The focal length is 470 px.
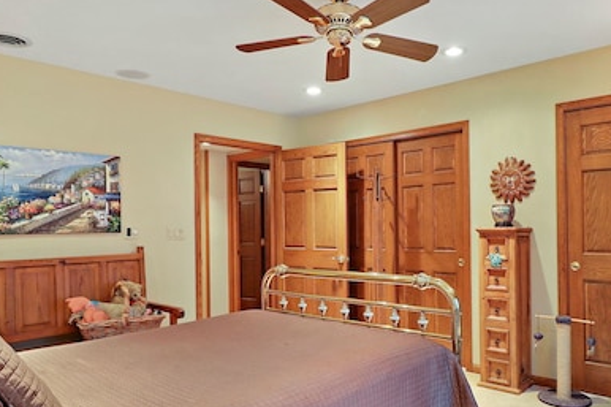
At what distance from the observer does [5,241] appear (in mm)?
3609

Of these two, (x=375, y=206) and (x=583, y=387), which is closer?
(x=583, y=387)

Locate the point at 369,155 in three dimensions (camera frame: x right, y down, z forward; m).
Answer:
(0.68, -0.48, 4.81)

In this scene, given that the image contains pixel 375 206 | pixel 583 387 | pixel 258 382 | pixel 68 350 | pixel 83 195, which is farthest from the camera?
pixel 375 206

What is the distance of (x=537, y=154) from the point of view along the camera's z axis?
3584 mm

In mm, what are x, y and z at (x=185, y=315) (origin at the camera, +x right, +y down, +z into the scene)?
(-1108, 1071, 4497)

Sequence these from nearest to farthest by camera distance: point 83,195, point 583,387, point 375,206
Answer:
point 583,387, point 83,195, point 375,206

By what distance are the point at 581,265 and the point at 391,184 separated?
1887 millimetres

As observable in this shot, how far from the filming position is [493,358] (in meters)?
3.50

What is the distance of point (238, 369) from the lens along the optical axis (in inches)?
74.1

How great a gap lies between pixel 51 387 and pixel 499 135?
3505mm

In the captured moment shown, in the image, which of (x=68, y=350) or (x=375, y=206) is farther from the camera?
(x=375, y=206)

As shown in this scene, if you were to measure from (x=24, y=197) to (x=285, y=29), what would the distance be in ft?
7.54

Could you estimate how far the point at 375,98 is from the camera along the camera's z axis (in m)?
4.73

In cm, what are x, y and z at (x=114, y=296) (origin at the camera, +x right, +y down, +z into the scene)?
(-152, 76, 392)

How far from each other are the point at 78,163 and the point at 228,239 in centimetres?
256

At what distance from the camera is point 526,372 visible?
11.4ft

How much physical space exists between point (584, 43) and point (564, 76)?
31 cm

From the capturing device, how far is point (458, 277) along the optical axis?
13.3 feet

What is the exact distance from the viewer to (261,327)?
2654 mm

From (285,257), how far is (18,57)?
2.94 m

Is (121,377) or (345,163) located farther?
(345,163)

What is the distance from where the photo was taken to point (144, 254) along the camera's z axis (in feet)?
13.9
